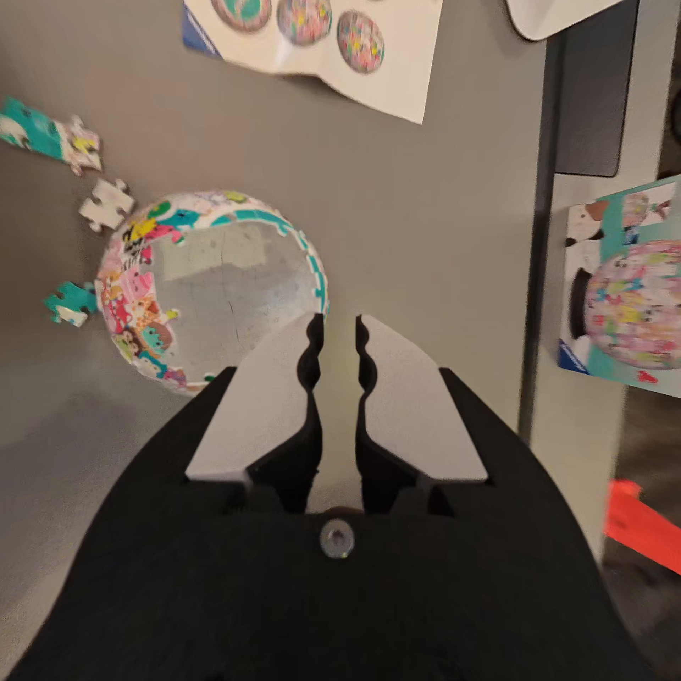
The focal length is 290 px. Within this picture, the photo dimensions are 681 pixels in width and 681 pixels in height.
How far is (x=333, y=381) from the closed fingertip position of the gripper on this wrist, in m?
0.156

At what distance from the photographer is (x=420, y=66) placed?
264mm

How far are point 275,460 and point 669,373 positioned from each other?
370 mm

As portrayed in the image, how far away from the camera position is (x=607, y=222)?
0.292m

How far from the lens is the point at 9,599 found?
24.3 cm

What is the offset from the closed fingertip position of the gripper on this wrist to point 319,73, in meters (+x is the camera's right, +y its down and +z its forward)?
(-0.017, -0.210, 0.093)

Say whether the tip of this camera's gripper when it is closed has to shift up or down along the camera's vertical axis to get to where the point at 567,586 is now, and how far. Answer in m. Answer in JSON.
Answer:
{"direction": "down", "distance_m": 0.051}

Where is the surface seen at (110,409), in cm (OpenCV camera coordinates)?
(-19.4, 5.8, 24.2)

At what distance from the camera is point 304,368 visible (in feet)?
0.314

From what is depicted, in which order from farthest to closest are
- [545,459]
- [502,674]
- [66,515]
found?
1. [545,459]
2. [66,515]
3. [502,674]

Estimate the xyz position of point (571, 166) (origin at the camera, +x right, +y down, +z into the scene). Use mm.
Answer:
(259, -195, 320)

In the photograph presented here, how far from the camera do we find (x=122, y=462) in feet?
0.821

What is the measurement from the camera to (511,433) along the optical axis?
72mm

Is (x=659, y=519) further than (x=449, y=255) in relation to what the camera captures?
Yes

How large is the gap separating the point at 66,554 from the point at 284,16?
48.8 cm

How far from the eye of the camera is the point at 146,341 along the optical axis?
0.133 meters

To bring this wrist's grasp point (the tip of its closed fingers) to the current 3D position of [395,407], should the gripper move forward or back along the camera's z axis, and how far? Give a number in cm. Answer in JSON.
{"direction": "back", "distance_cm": 6.4}

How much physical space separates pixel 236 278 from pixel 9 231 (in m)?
0.207

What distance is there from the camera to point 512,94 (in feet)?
0.952

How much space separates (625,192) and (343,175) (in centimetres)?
27.1

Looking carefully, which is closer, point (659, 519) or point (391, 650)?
point (391, 650)

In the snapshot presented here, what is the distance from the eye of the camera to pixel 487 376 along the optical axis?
33.8 centimetres

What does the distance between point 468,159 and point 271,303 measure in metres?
0.270

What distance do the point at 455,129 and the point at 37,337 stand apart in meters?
0.408

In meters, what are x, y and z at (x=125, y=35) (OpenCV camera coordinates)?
(-0.157, -0.222, 0.208)

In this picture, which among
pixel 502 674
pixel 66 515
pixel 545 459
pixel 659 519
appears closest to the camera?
pixel 502 674

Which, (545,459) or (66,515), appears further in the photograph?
(545,459)
